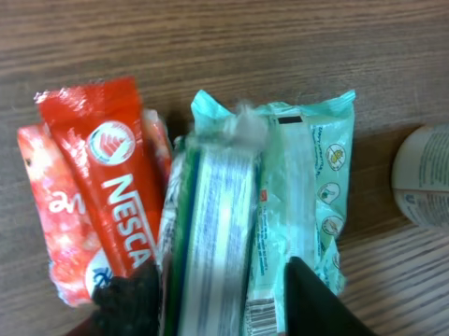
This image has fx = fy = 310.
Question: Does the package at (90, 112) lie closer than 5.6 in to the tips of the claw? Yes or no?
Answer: Yes

